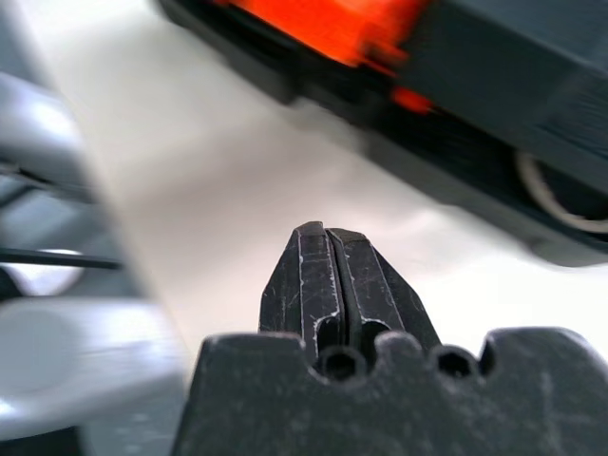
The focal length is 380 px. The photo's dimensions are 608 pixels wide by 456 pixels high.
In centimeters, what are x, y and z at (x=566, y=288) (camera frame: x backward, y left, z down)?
(-13.9, -9.8, 2.3)

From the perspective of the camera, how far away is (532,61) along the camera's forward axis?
86 millimetres

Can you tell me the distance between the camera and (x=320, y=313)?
6.2 cm

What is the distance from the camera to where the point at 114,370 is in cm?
27.8

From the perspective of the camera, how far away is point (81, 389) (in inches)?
10.32

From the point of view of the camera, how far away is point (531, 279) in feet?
0.452

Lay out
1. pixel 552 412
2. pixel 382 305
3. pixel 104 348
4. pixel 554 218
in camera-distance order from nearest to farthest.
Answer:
pixel 552 412, pixel 382 305, pixel 554 218, pixel 104 348

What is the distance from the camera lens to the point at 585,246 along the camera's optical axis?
0.119m

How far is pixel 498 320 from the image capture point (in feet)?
0.427

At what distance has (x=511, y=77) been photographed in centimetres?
9.1

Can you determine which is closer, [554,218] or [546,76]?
[546,76]

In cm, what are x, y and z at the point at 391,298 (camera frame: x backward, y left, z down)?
(-6.7, -1.6, 1.3)

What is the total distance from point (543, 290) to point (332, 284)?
10.9 cm

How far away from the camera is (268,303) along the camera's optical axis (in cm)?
6.9

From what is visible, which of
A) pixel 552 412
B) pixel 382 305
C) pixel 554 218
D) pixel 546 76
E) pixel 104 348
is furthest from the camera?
pixel 104 348

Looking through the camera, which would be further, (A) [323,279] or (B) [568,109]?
(B) [568,109]

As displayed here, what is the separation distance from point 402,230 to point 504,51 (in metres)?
0.070

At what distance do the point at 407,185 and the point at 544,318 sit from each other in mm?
68

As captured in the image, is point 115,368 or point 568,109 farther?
point 115,368

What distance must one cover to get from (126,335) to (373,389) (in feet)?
0.956

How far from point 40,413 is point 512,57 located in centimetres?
32.3

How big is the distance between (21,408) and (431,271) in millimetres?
277

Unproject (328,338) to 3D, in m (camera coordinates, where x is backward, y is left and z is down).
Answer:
(-0.063, -0.004, 0.019)
